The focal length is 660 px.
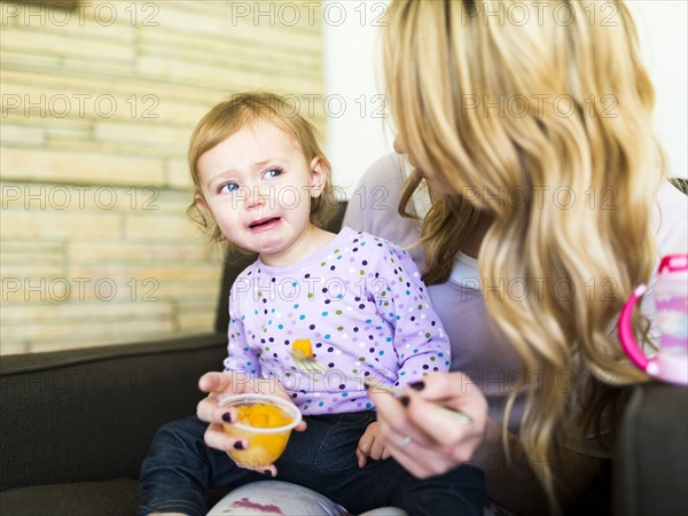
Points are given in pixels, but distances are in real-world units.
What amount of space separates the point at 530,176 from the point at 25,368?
3.00 ft

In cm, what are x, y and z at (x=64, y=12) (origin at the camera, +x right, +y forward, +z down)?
(-68, 162, -60)

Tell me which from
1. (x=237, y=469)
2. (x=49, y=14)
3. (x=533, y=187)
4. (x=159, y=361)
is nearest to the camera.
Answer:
(x=533, y=187)

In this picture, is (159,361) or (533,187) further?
(159,361)

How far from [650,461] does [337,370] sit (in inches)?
18.5

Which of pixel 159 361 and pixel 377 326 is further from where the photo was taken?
pixel 159 361

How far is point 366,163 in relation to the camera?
1.90m

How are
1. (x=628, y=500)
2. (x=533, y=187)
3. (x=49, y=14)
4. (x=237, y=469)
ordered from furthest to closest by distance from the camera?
(x=49, y=14) → (x=237, y=469) → (x=533, y=187) → (x=628, y=500)

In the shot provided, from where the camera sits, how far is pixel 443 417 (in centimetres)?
68

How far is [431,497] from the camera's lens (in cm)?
78

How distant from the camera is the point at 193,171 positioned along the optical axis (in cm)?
111

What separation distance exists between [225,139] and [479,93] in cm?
43

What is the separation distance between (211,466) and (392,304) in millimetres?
364

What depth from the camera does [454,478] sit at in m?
0.80

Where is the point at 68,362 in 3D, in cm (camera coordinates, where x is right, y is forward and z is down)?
(-50, 121, 19)

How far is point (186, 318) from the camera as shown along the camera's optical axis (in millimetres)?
1871

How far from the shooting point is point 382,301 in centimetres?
101

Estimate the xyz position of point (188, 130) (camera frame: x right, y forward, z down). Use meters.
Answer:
(-0.42, 1.79, -0.35)

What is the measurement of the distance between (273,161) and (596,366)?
557 mm

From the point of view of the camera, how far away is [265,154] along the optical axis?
1.03 m

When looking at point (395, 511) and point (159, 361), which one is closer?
point (395, 511)

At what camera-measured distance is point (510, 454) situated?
2.98 ft

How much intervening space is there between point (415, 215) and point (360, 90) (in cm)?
83
